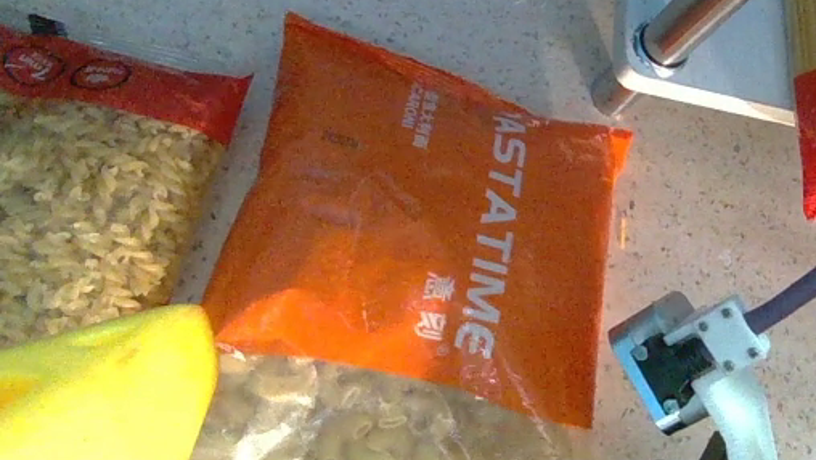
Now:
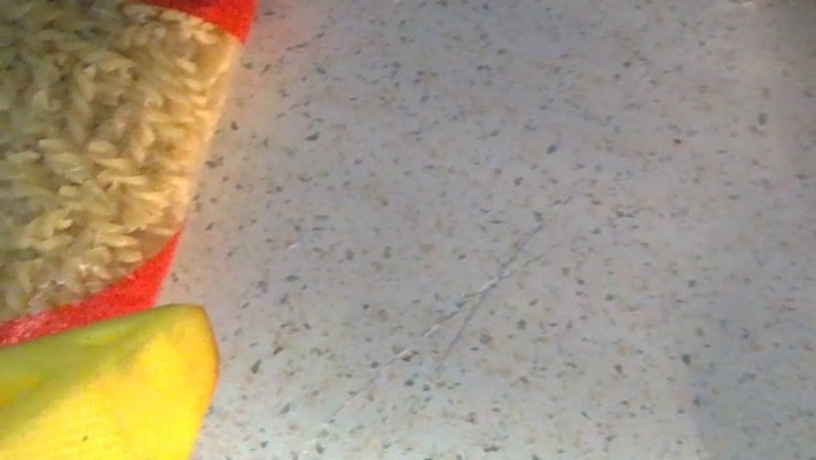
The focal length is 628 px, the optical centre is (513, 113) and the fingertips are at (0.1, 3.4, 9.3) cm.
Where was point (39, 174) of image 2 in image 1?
[70, 250]
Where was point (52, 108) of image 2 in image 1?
[83, 199]
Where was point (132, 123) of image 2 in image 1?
[142, 210]
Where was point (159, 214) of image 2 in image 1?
[157, 283]
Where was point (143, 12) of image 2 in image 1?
[155, 126]
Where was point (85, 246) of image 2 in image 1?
[102, 307]
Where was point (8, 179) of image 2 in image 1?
[46, 253]
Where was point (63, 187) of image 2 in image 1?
[88, 260]
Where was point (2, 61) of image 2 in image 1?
[46, 164]
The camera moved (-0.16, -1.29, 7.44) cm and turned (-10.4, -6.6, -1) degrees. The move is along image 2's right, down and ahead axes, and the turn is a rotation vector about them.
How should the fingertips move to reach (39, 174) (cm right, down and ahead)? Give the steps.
In image 1: (70, 250)
Lens distortion: small
Without the rotation = (70, 250) rotated by (10.4, 6.6, 1) degrees = (177, 122)
Disparity in x = 177 - 39 = 138 px
Pixels from centre = 177 - 513 = -336 px
Depth = (focal length * move right - pixels from centre * move ahead) / disparity = (628 * (-0.16) - (-336) * 7.44) / 138 = (-100.48 - (-2499.84)) / 138 = 2399.36 / 138 = 17.4 cm
Right of the camera ~ -13.3 cm
Down from the camera ~ 1.7 cm
From the fingertips = (right, down, depth) - fingertips = (-13.3, 1.7, 17.4) - (0.1, 3.4, 9.3) = (-13.4, -1.7, 8.1) cm
Between the fingers? no
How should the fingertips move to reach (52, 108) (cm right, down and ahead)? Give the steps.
In image 1: (83, 199)
Lens distortion: small
Without the rotation = (83, 199) rotated by (10.4, 6.6, 1) degrees = (184, 76)
Disparity in x = 184 - 52 = 132 px
Pixels from centre = 184 - 513 = -329 px
Depth = (focal length * move right - pixels from centre * move ahead) / disparity = (628 * (-0.16) - (-329) * 7.44) / 132 = (-100.48 - (-2447.76)) / 132 = 2347.28 / 132 = 17.8 cm
Right of the camera ~ -13.3 cm
Down from the camera ~ -0.1 cm
From the fingertips = (right, down, depth) - fingertips = (-13.3, -0.1, 17.8) - (0.1, 3.4, 9.3) = (-13.4, -3.5, 8.5) cm
Between the fingers? no
